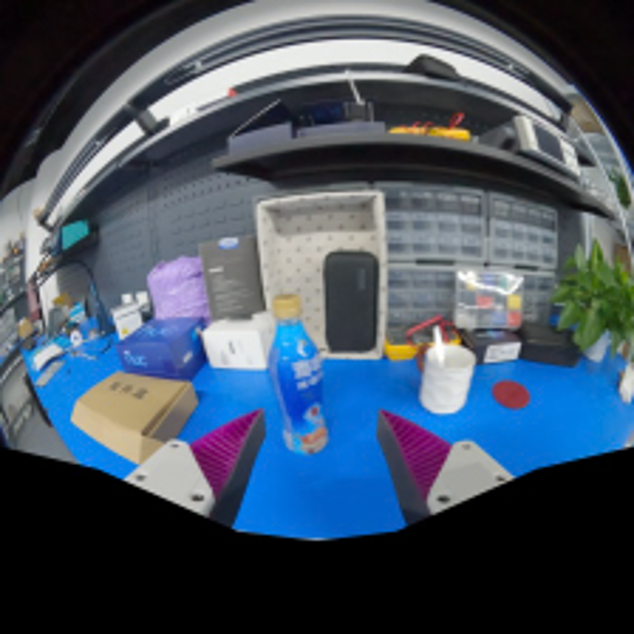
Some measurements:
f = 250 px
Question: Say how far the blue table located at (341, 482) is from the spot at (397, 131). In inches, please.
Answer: 24.0 in

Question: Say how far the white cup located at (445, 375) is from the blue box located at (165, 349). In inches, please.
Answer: 19.8 in

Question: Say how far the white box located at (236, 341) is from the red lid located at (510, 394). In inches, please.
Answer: 22.4 in

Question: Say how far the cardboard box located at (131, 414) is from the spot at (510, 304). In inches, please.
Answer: 31.6 in

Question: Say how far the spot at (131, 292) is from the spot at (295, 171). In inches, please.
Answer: 38.1 in

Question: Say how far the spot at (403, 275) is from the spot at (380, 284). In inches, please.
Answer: 4.4 in

